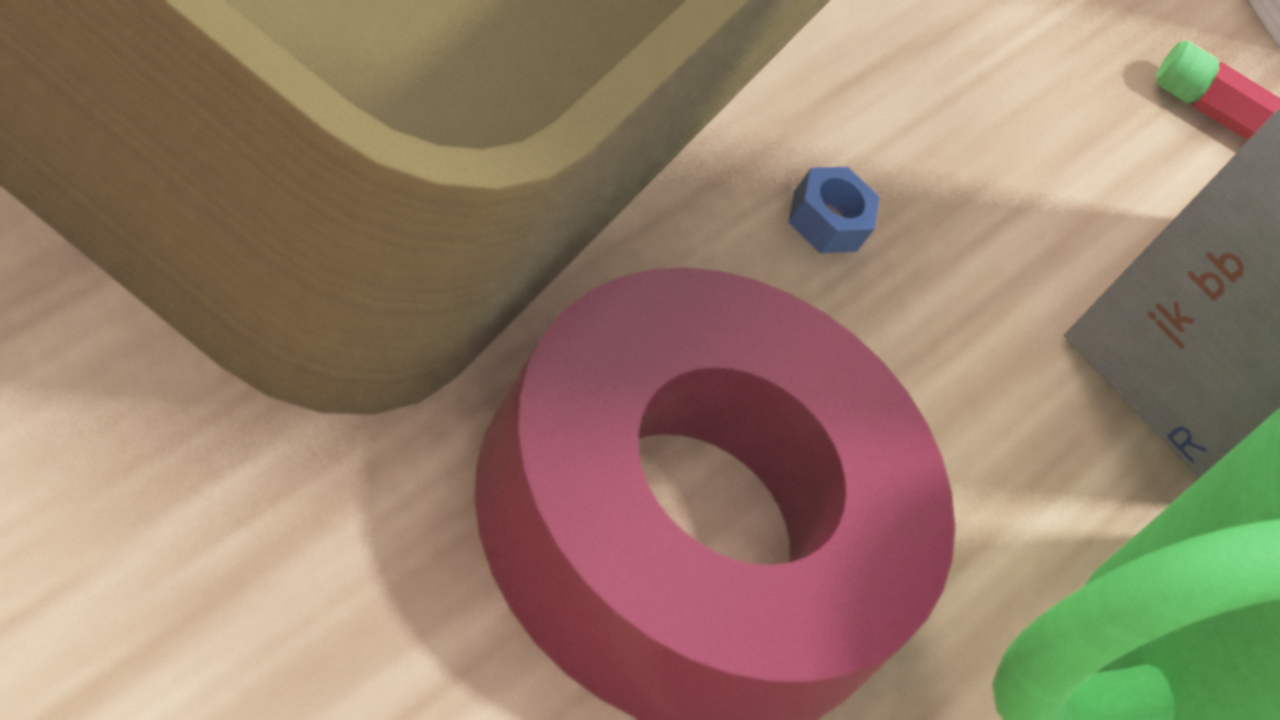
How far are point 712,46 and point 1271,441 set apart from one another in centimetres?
9.5

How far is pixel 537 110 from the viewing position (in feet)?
1.17

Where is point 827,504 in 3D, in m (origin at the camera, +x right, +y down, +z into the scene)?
(0.027, 0.021, 0.323)

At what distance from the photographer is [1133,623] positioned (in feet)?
0.90

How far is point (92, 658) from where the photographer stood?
281mm

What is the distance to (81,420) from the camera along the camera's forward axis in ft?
0.98

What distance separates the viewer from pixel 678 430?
0.34m

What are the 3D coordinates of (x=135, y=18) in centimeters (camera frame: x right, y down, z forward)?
(-6.3, -4.2, 27.7)

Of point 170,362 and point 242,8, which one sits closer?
point 170,362

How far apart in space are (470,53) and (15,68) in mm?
84

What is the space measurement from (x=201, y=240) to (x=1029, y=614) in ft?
0.45

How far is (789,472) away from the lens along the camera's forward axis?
332mm

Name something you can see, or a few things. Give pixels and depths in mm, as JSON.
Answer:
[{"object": "nut", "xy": [842, 198], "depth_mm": 373}]

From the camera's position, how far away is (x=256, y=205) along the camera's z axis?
286mm

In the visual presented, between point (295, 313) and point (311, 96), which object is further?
point (295, 313)

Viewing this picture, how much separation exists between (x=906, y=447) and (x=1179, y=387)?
65 mm

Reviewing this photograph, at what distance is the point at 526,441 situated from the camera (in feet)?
0.99

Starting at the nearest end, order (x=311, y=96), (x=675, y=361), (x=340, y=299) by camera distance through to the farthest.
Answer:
(x=311, y=96)
(x=340, y=299)
(x=675, y=361)
